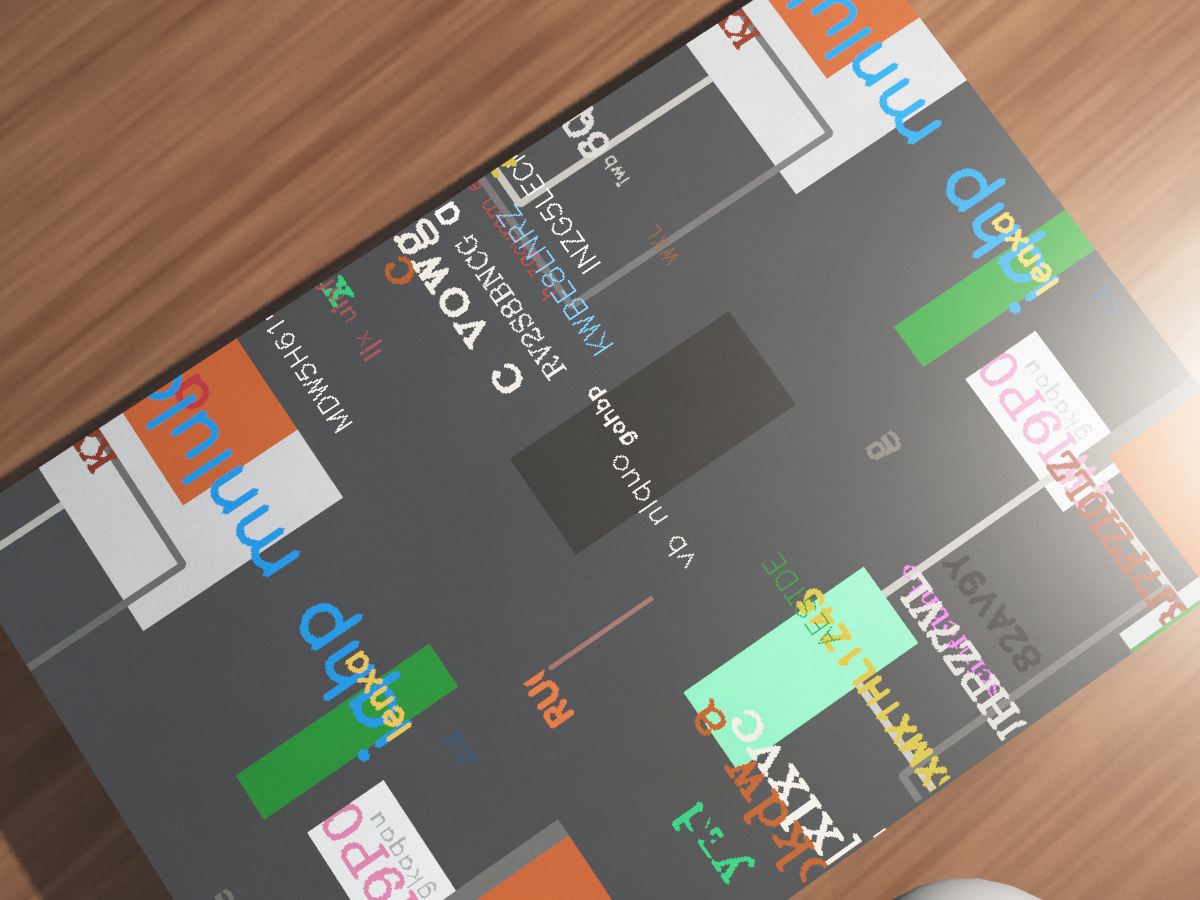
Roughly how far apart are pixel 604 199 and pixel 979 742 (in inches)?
5.62

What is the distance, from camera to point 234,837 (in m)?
0.366

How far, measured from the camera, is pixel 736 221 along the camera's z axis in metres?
0.388

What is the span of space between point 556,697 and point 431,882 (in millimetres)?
46

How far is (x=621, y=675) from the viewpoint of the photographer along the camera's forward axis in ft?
1.219

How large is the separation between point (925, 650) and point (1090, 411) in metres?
0.064

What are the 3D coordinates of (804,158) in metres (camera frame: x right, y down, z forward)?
(0.046, -0.065, 0.391)

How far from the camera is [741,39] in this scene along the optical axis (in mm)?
396

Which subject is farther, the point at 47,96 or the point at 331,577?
the point at 47,96

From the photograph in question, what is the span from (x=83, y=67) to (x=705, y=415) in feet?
0.579

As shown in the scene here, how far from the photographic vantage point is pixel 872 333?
1.260 ft

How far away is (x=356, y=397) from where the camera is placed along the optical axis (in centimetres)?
38.2

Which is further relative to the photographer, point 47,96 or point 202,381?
point 47,96

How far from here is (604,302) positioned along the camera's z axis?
1.264ft

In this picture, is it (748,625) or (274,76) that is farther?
(274,76)

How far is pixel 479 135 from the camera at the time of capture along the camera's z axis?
1.385ft

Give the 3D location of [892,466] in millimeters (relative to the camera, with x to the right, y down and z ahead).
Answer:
(63, 4, 379)

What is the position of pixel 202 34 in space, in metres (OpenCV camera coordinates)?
(-0.097, -0.101, 0.426)

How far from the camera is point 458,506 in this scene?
0.378 meters

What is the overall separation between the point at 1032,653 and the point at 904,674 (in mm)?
28

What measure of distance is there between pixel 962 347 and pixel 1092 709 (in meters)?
0.089
